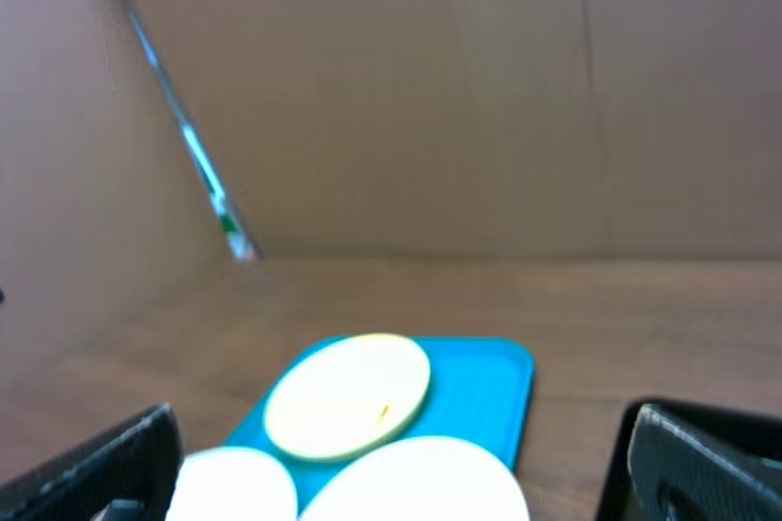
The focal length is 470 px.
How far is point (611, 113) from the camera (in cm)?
56.0
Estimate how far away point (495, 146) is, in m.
0.654
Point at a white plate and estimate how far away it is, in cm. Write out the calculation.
Pixel: (345, 398)
Endpoints: (268, 435), (427, 359)
Apparent span = sqrt((427 - 268)^2 + (435 - 359)^2) = 176 px
True span ≈ 18.5 cm
Distance from the camera = focal length * true span / apparent span = 470 * 18.5 / 176 = 49.4 cm
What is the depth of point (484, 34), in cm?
58.4
